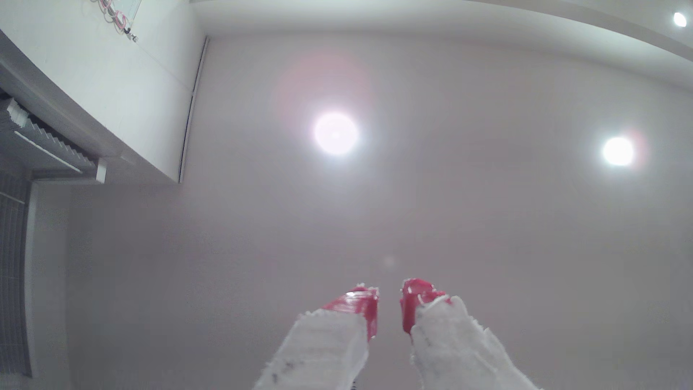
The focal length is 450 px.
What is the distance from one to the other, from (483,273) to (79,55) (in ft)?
5.085

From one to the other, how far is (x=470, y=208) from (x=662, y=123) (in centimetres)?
118.7

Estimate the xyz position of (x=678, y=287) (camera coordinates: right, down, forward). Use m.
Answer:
(1.484, 0.394, 1.539)

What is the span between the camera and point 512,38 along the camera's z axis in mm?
1721

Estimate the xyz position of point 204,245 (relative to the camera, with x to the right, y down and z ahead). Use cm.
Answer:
(-63.0, 16.2, 166.2)

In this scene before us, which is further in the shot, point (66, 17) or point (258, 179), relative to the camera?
point (258, 179)

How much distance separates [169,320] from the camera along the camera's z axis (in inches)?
62.91

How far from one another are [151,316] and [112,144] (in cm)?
76.0

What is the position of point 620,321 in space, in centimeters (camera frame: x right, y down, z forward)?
(108.6, 49.9, 152.5)

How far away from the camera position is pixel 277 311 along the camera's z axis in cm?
159.7

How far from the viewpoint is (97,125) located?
1074 millimetres

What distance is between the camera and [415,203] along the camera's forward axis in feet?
5.462

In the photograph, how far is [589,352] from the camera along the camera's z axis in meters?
1.505

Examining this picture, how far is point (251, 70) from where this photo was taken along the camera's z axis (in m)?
1.813

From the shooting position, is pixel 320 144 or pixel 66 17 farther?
pixel 320 144

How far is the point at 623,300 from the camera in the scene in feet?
5.068

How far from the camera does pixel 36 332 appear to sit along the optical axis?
1.368 meters

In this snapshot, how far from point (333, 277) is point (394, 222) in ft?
0.989

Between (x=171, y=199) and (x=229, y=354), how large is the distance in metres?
0.681

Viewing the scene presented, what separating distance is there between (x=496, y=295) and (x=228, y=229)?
1.055 m
